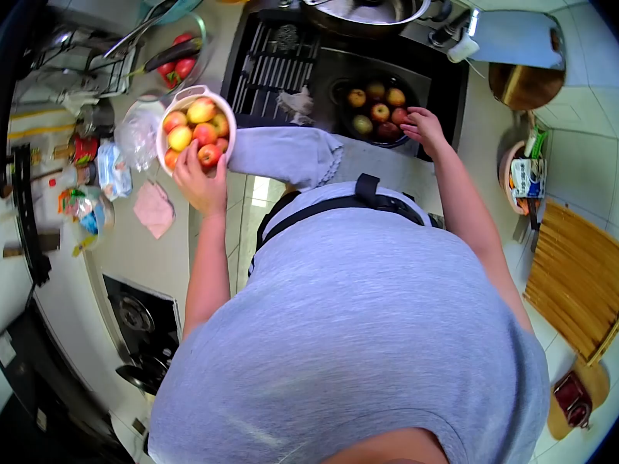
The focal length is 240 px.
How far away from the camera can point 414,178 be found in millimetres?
591

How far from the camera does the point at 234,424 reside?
121 mm

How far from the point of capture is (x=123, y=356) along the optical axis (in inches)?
36.20

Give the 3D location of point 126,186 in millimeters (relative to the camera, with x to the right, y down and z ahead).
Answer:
(-584, -146, 586)

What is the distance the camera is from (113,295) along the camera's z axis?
2.579ft

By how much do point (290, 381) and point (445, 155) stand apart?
1.451 ft

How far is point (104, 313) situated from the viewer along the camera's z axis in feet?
2.61

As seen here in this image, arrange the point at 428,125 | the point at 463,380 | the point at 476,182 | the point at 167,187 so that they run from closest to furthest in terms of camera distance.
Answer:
the point at 463,380 < the point at 428,125 < the point at 476,182 < the point at 167,187

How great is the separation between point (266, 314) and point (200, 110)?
469 mm

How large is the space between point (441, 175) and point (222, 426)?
1.586 feet

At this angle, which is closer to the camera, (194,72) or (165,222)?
(194,72)

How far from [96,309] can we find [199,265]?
96.8 cm

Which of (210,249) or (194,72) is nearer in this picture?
(210,249)

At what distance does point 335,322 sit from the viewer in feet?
0.55

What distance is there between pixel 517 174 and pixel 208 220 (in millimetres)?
805

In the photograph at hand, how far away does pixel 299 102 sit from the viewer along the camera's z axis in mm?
537

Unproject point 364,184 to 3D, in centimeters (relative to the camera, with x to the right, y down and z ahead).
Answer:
(8.0, -6.9, 33.6)

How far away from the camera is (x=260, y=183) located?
7.282 ft

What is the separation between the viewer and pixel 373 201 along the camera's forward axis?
12.32 inches

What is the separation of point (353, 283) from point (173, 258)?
28.16 inches

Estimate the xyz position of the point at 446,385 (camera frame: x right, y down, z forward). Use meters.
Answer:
(0.102, 0.114, 0.127)

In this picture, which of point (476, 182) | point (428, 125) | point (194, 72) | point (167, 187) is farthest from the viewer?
point (167, 187)

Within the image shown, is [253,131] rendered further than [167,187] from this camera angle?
No
